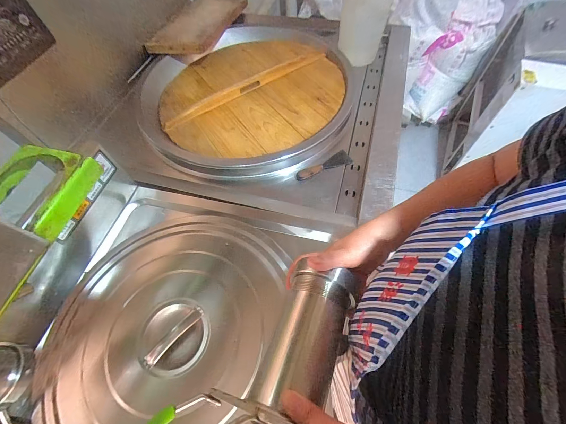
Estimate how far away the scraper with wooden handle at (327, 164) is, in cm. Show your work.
Edges: (295, 177), (351, 157)
Actual size ≈ 18.0 cm
Size in the image = √((351 - 295)² + (177 - 157)²) = 59 px
Focal length ≈ 260 px
Distance = focal length × actual size / size in the image = 260 × 18.0 / 59 = 79.3 cm
